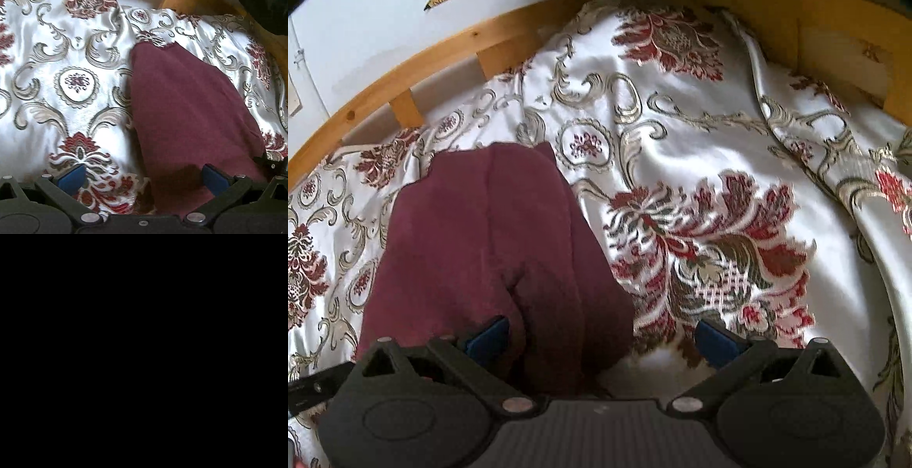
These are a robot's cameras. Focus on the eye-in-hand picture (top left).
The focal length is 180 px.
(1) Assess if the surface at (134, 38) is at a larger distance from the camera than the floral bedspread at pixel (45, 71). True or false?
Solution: true
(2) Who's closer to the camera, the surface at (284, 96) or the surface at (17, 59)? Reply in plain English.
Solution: Should be the surface at (17, 59).
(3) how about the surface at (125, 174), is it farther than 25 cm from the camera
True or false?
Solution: false
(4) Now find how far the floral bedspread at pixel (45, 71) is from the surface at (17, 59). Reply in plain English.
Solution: Looks like 6.0 cm.
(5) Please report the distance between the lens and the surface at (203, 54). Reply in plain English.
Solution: Around 38.8 cm.
